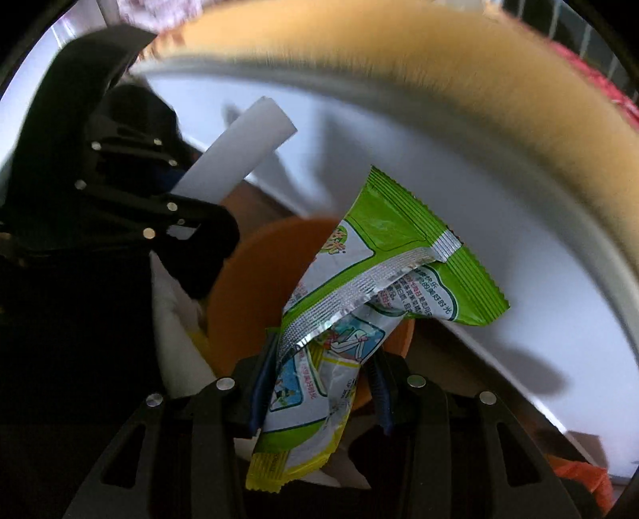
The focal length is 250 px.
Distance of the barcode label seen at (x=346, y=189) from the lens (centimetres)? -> no barcode label visible
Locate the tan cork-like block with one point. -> not visible
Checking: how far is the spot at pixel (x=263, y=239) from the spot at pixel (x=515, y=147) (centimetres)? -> 29.2
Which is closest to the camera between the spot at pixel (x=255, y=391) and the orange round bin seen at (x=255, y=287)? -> spot at pixel (x=255, y=391)
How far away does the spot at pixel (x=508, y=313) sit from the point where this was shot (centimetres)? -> 27.7
